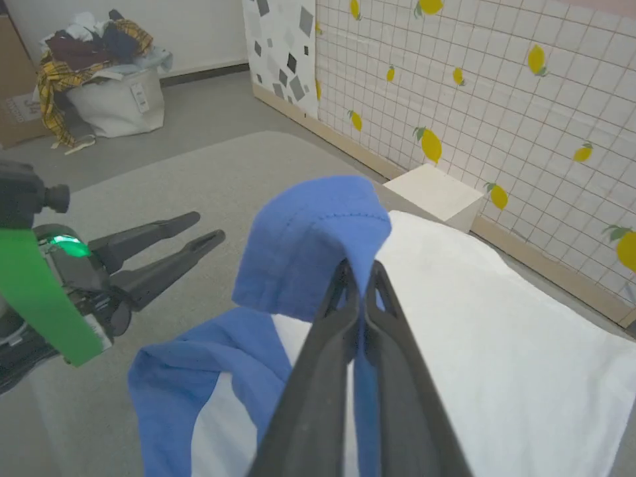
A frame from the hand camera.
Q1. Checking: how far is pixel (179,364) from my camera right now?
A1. 12 inches

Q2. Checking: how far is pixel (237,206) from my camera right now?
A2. 19 inches

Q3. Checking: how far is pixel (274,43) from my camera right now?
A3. 56 inches

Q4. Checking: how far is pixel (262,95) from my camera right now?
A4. 68 inches

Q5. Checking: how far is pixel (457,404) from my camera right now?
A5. 11 inches

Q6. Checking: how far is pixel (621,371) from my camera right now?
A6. 12 inches

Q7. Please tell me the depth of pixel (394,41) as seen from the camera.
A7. 37 inches

